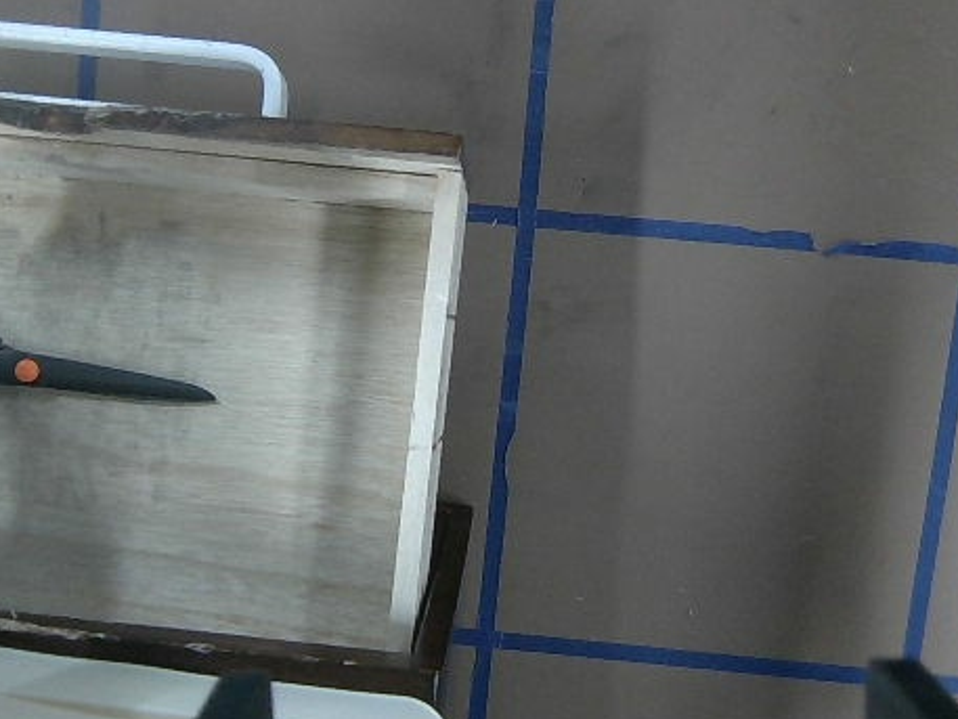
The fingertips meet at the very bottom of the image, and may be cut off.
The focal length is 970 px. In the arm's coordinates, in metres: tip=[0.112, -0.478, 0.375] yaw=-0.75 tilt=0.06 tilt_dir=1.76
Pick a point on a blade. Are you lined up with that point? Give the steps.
Blade: pixel (5, 365)
Where the gripper would land: (550, 396)
Offset right in the image ≈ -0.235 m
Offset up in the image ≈ 0.031 m
Image right, in the arm's axes = (cos(yaw), sin(yaw)) = (cos(-0.75), sin(-0.75)) = (0.732, -0.682)
Image up, in the arm's axes = (-sin(yaw), cos(yaw)) = (0.682, 0.732)
Move = offset right * image right + offset up * image up = -0.235 * (0.732, -0.682) + 0.031 * (0.682, 0.732) = (-0.151, 0.183) m
Target = tip + move = (0.112, -0.478) + (-0.151, 0.183) = (-0.039, -0.295) m
Length of the move = sqrt((-0.151)^2 + 0.183^2) = 0.237 m
Lined up (within 0.02 m)? 0.237 >= 0.02, so no
